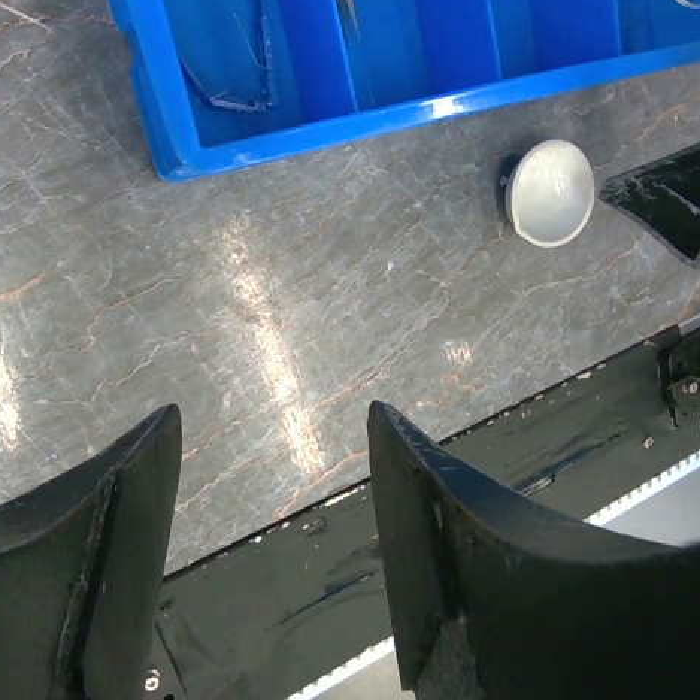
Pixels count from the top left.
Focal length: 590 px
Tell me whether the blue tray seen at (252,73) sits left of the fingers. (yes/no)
Yes.

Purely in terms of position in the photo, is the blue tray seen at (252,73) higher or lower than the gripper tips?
Higher.

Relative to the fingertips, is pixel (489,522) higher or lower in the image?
Lower.

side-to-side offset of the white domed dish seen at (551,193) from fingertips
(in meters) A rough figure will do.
Right: 0.17 meters.

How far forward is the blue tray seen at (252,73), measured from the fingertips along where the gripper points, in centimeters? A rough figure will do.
Approx. 22 centimeters.

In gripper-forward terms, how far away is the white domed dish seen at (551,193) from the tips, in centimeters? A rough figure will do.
Approx. 23 centimeters.

